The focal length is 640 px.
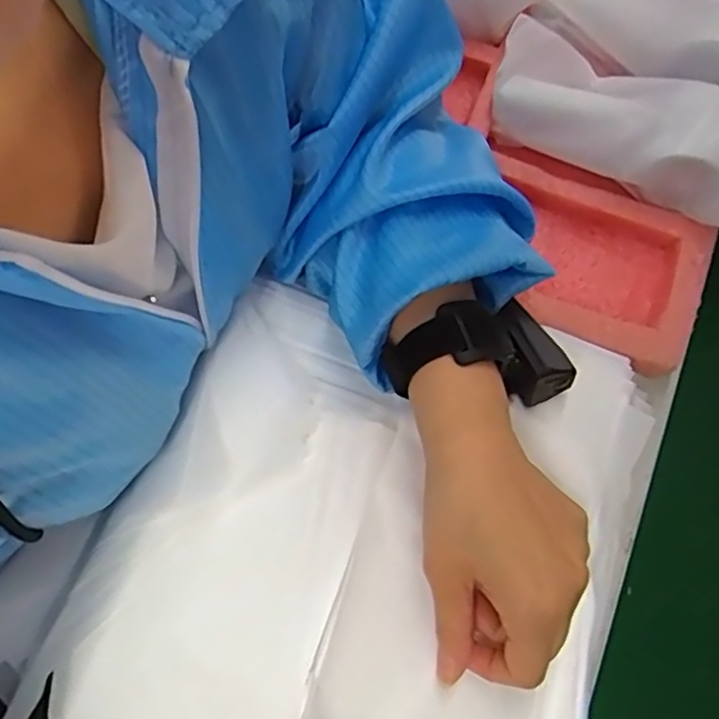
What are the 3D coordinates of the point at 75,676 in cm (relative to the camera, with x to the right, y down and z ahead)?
(-14.1, 15.7, 32.1)

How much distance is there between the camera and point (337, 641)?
1.047ft

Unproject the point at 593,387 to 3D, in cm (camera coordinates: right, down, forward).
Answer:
(13.6, 1.6, 36.6)

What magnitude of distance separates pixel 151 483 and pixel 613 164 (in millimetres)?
325

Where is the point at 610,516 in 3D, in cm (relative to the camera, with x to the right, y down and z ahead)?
(14.1, 8.8, 35.4)

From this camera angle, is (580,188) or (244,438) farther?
(580,188)

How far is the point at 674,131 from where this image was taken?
0.36 metres

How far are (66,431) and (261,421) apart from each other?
0.379 feet

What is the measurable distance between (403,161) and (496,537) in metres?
0.19

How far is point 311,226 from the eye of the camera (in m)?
0.36

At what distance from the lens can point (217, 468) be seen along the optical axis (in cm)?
34.2

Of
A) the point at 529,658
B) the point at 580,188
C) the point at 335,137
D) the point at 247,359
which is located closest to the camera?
the point at 529,658

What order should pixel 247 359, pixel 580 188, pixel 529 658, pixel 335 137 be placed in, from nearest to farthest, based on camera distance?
pixel 529 658 → pixel 335 137 → pixel 247 359 → pixel 580 188

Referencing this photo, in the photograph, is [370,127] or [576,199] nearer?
[370,127]

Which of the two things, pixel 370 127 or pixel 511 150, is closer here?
pixel 370 127

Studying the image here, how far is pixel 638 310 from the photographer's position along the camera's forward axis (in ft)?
1.28

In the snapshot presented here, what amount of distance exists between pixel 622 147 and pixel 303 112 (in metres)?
0.19

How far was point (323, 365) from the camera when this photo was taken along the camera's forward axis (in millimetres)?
370

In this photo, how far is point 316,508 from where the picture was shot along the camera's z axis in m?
0.34

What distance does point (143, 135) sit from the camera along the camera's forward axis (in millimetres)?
230

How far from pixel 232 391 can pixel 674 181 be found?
281 mm

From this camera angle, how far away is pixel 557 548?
0.30 metres
